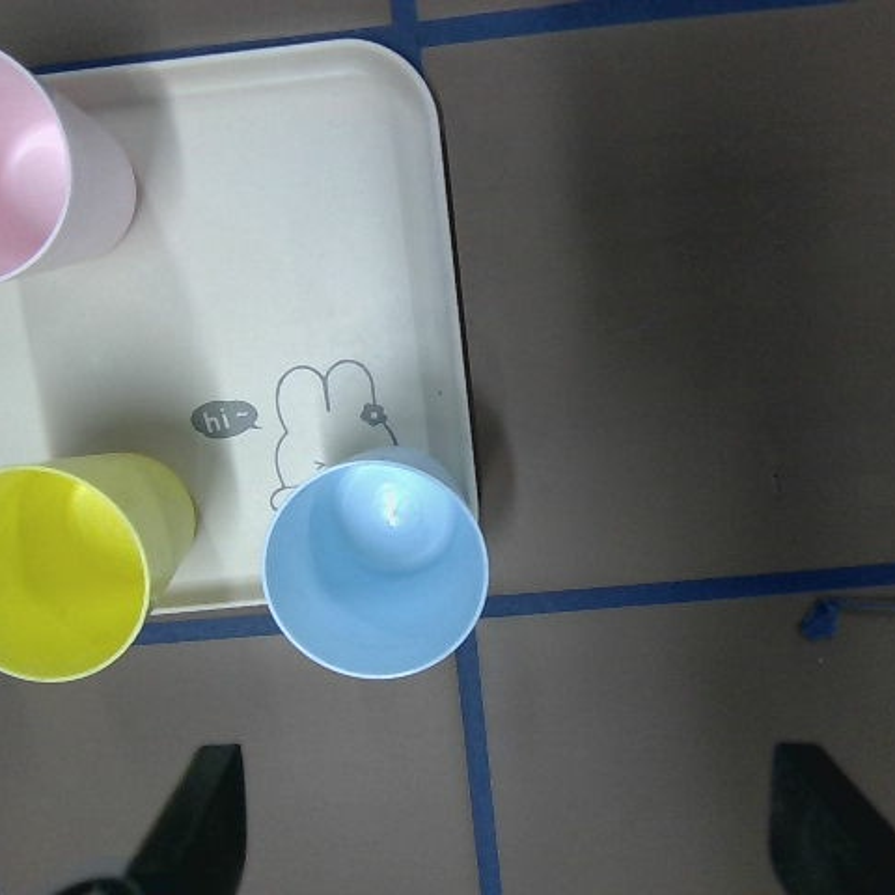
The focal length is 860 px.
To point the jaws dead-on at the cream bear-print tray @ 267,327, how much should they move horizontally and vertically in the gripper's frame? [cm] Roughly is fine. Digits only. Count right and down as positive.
-9, -9
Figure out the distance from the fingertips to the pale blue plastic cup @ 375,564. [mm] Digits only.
202
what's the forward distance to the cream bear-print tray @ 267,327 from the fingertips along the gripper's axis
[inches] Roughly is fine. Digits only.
8
